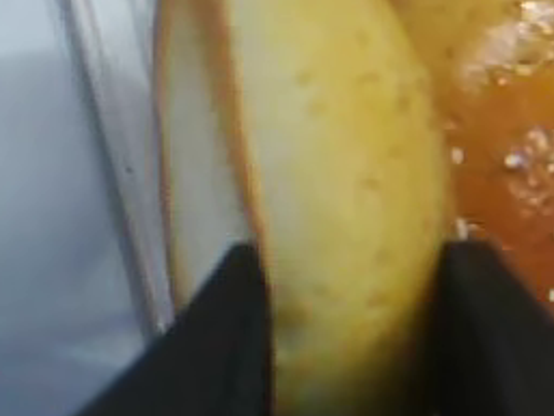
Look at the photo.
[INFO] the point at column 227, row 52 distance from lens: 4 inches
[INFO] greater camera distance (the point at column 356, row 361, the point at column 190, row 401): the point at column 356, row 361
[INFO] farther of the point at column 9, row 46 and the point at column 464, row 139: the point at column 9, row 46
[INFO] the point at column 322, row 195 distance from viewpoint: 4 inches
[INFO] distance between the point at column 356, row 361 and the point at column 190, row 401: 1 inch
